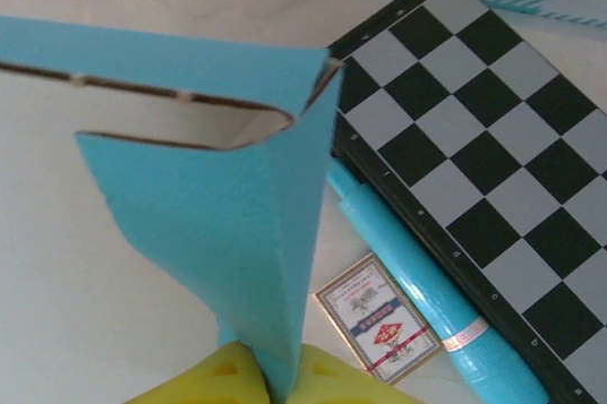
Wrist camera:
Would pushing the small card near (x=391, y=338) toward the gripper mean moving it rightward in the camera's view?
No.
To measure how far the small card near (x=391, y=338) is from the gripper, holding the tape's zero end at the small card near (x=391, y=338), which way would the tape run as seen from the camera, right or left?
Left.
